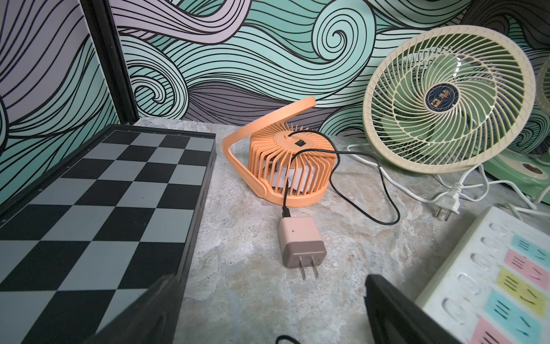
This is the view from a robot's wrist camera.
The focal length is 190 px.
What's the horizontal offset of the brown adapter located at (300, 247) from the tool tip in this view? Tell me briefly.
From here, 0.028 metres right.
Give the two-axis move, ignoring depth, that centers the gripper on the power strip located at (490, 283). Tell me briefly.
0.205 metres right and 0.078 metres down, roughly.
how much further does the gripper need to advance to be level with the power strip located at (490, 283)
Tell me briefly.
0.054 metres from the fingertips.
How far forward, along the gripper's axis, is the brown adapter located at (300, 247) from the tips of the jaws? Tell me briefly.
0.076 metres more.
